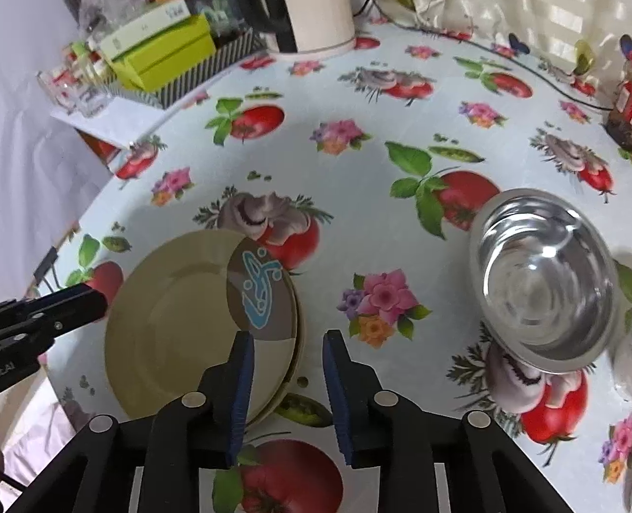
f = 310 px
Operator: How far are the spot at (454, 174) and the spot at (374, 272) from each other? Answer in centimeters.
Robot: Approximately 12.0 centimeters.
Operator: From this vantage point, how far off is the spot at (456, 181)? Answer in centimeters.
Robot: Maybe 24.4 centimeters.
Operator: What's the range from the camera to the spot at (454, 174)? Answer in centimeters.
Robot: The camera is 24.7 centimeters from the spot at (454, 174).
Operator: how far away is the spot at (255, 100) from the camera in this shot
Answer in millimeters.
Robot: Looks like 351 millimeters.
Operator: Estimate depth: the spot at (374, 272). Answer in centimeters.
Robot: I'd say 21.5 centimeters.
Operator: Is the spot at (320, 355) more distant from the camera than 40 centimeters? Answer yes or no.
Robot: No
